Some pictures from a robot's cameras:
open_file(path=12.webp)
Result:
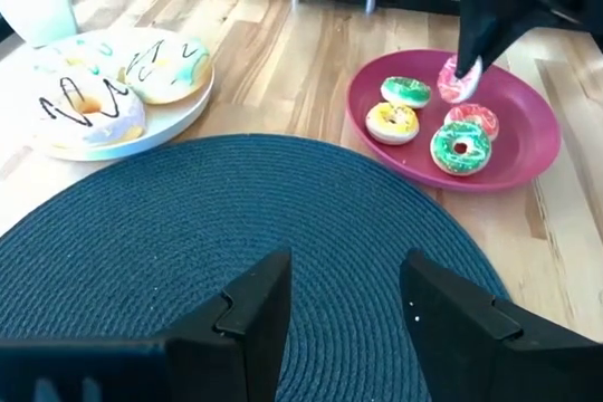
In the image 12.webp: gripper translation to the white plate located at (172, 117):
left by 15.0cm, up by 1.6cm and forward by 25.0cm
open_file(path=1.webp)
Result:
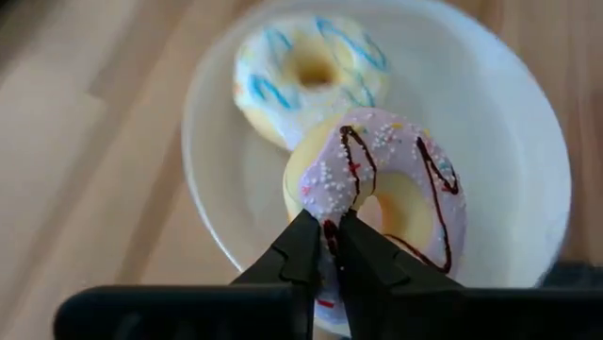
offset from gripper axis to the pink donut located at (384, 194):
right by 2.1cm and up by 0.8cm
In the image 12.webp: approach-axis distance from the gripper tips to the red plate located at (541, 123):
25.8cm
